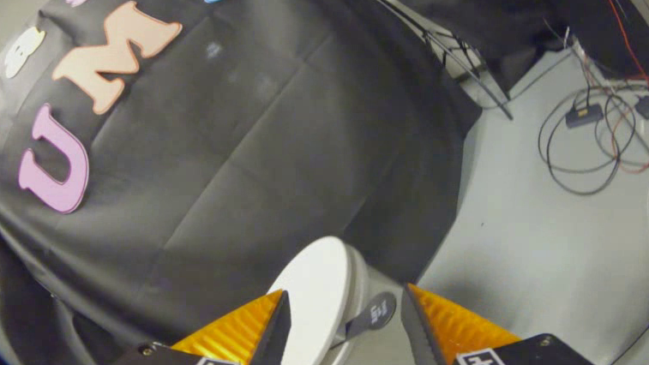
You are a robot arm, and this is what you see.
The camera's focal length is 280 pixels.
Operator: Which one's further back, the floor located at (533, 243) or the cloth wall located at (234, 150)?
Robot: the cloth wall
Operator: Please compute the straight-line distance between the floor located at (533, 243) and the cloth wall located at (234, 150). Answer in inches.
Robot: 27.9 inches
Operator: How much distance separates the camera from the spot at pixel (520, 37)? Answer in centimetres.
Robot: 64.8 centimetres
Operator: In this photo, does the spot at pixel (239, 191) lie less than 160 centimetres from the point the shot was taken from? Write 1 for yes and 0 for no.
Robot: 1
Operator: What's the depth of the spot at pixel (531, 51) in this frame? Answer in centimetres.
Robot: 68.2 centimetres
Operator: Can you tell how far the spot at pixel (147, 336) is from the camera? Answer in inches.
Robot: 21.8 inches
